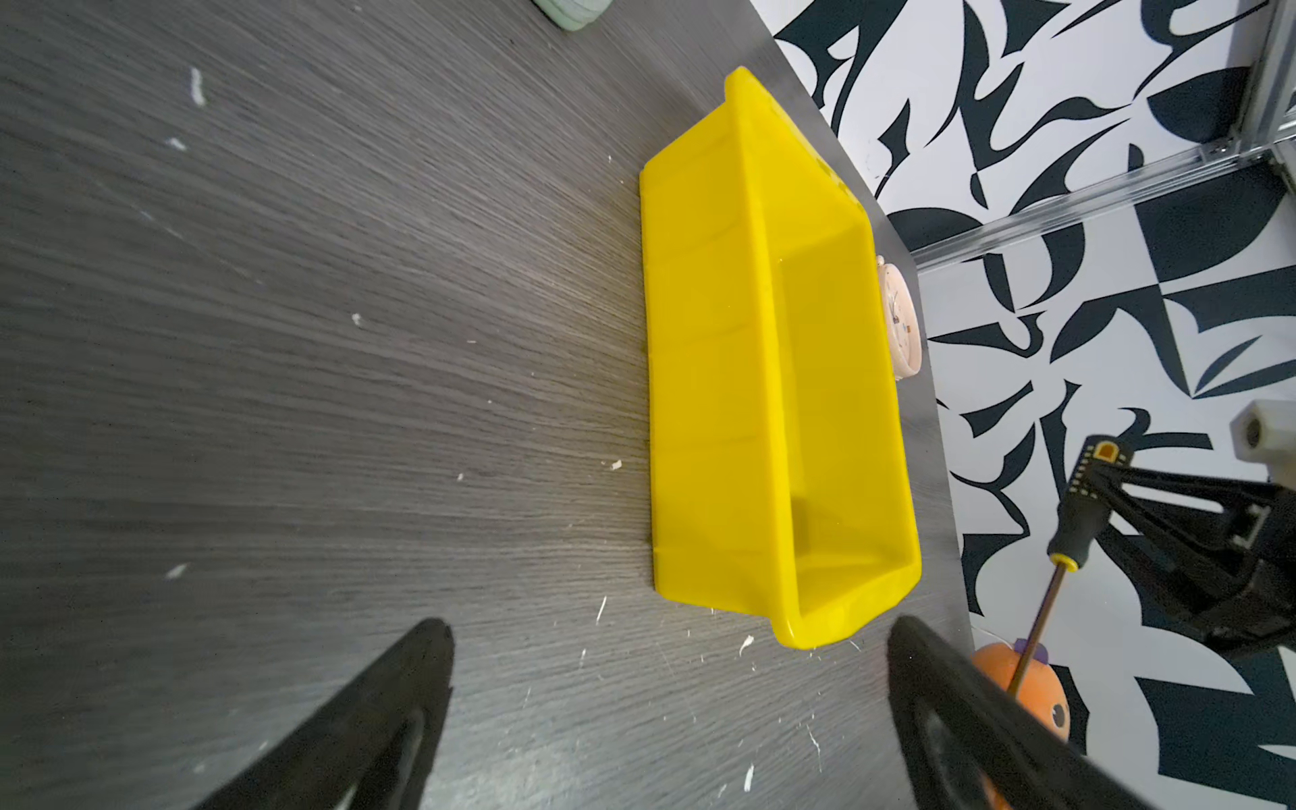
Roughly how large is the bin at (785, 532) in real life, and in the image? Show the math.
True size ≈ 23.2 cm
Opposite edges: (760, 85), (791, 647)
Size in the image = √((791 − 760)² + (647 − 85)²) = 563 px
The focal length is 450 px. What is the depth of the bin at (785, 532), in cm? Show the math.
Distance = focal length × true size ÷ size in the image = 450 × 23.2 ÷ 563 = 18.5 cm
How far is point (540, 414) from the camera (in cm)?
18.6
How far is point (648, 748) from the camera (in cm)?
19.7
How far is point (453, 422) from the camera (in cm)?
15.9
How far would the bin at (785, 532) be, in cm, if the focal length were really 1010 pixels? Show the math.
Distance = focal length × true size ÷ size in the image = 1010 × 23.2 ÷ 563 = 41.6 cm
